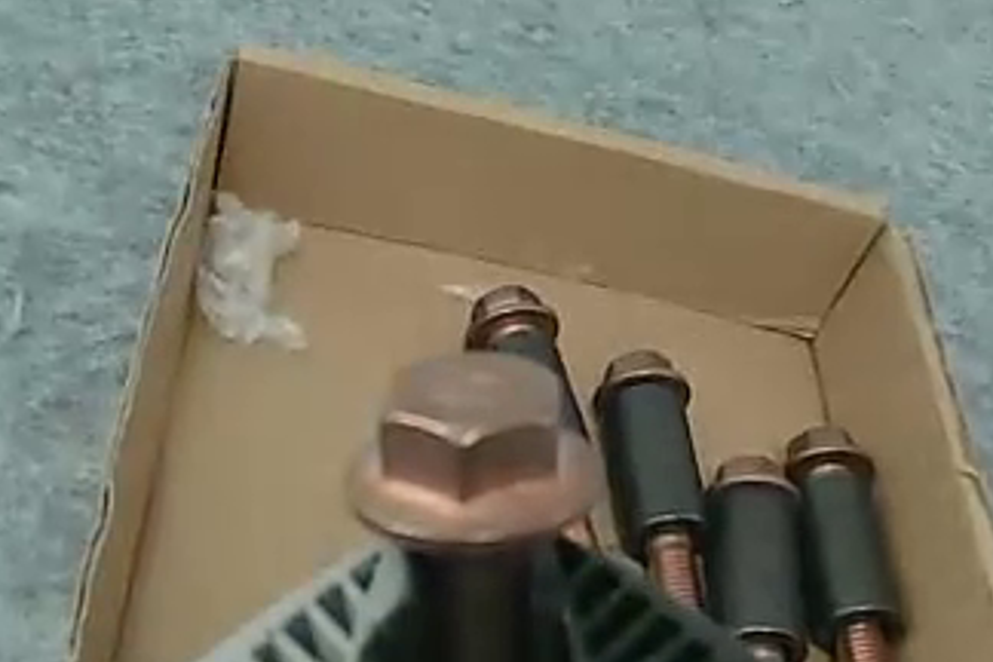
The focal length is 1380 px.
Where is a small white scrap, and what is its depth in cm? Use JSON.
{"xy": [246, 268], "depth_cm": 28.5}
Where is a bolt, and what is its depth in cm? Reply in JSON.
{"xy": [479, 473], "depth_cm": 10.9}
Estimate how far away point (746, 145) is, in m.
0.406
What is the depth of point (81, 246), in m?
0.295
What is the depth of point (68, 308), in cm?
28.1
